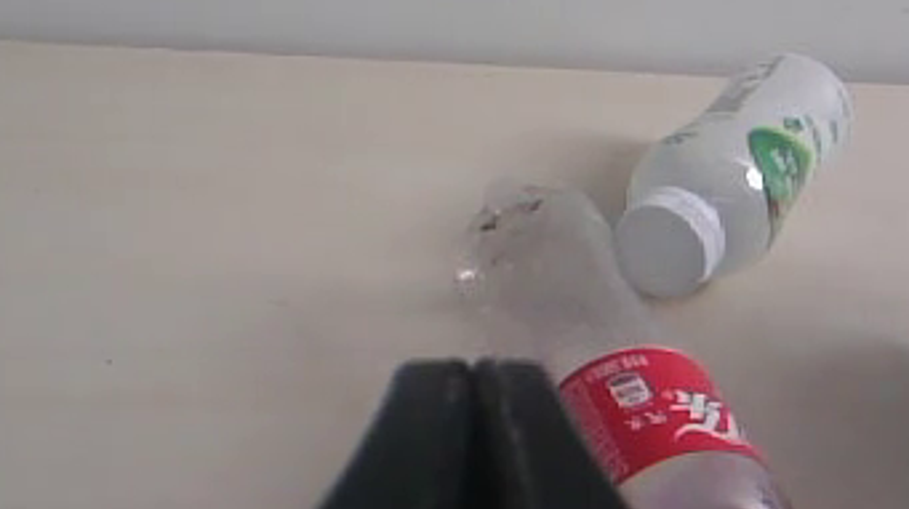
In the photo, the white-capped bottle at <737, 174> is found to the right of the gripper.
In the left-right direction, the red-labelled bottle at <678, 451> is displaced from the claw by 2 inches right.
In the gripper's forward direction, the gap from the tips to the white-capped bottle at <737, 174> measures 15 inches.
